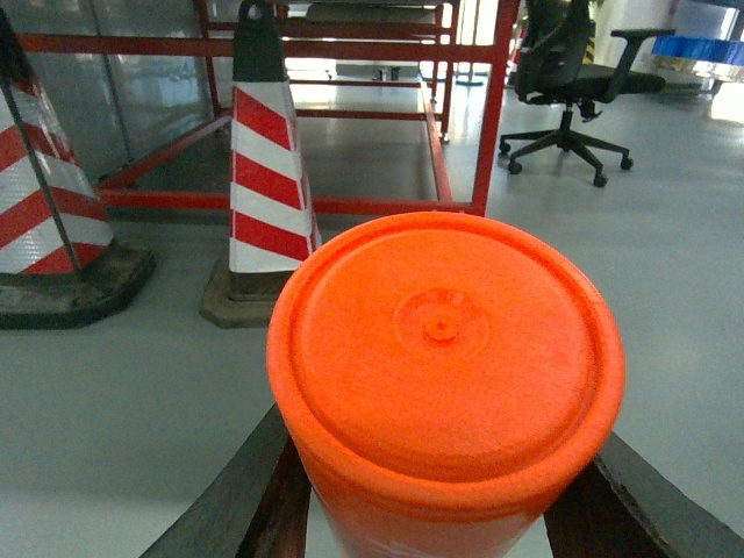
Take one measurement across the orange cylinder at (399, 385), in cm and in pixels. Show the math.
True size ≈ 4.7 cm
Edges: (270, 385), (624, 385)
Apparent size = 624 - 270 = 354 px
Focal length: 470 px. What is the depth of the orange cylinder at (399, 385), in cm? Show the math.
Distance = focal length · true size / apparent size = 470 · 4.7 / 354 = 6.2 cm
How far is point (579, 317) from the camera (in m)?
0.07
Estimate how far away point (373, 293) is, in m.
0.07
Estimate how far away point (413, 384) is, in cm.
6.2
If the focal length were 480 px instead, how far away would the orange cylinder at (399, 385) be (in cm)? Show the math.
Distance = focal length · true size / apparent size = 480 · 4.7 / 354 = 6.4 cm
